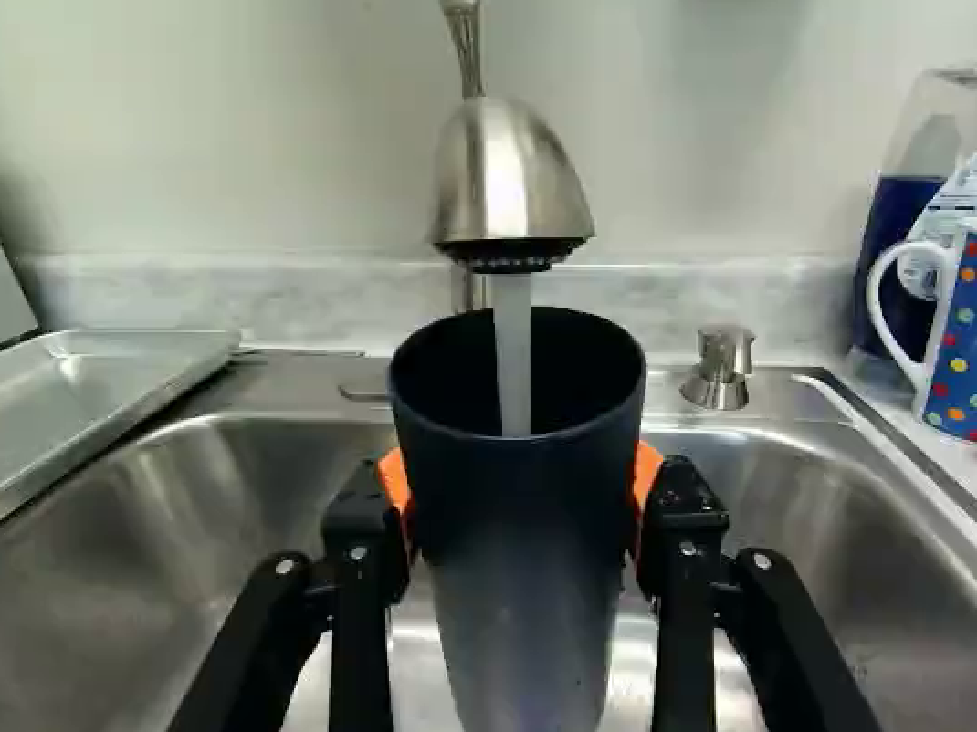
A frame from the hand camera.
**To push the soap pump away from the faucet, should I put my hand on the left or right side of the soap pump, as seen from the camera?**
Left

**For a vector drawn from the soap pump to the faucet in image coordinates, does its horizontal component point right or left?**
Left

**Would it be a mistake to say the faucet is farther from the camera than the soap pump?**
Yes

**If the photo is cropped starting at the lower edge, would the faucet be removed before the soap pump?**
No

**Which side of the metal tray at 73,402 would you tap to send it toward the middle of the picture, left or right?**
Left

